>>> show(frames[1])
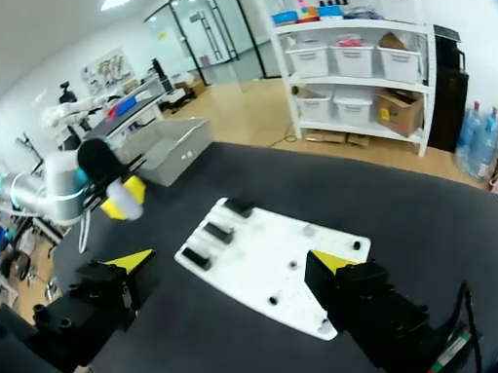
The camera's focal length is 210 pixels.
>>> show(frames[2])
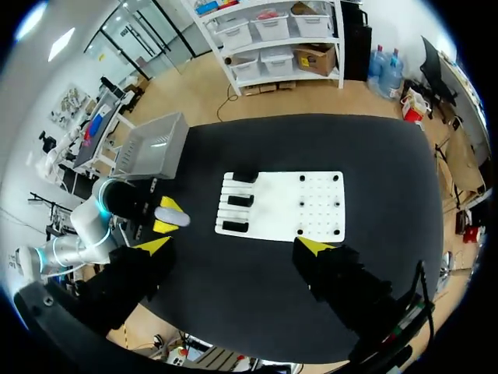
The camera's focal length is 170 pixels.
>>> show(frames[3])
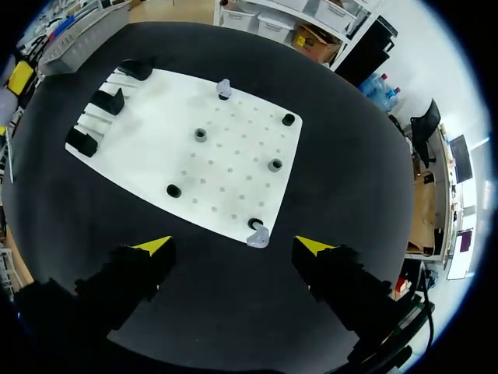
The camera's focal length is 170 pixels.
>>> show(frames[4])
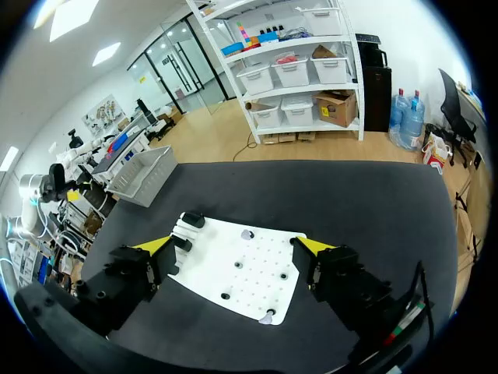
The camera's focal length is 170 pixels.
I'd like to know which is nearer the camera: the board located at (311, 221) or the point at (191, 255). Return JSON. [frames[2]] {"answer": "board located at (311, 221)"}
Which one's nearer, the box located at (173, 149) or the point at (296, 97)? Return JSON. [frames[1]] {"answer": "box located at (173, 149)"}
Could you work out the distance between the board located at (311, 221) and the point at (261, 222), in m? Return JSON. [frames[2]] {"answer_m": 0.11}
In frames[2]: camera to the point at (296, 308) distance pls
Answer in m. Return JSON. {"answer_m": 0.26}
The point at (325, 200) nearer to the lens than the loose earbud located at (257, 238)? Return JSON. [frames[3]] {"answer": false}
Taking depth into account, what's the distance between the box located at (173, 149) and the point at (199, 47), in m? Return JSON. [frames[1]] {"answer_m": 4.17}
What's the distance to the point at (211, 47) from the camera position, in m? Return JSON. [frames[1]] {"answer_m": 3.40}
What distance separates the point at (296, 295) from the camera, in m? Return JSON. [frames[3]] {"answer_m": 0.15}
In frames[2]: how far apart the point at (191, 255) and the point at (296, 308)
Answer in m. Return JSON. {"answer_m": 0.29}
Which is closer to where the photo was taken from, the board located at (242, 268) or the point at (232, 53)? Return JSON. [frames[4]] {"answer": "board located at (242, 268)"}
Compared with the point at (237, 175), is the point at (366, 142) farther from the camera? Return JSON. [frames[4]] {"answer": true}
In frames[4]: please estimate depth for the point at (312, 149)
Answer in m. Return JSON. {"answer_m": 1.46}
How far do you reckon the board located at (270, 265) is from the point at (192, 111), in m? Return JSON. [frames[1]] {"answer_m": 3.40}
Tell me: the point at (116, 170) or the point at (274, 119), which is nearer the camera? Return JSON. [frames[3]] {"answer": "point at (116, 170)"}
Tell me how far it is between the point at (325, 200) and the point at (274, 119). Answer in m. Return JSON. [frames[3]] {"answer_m": 0.11}
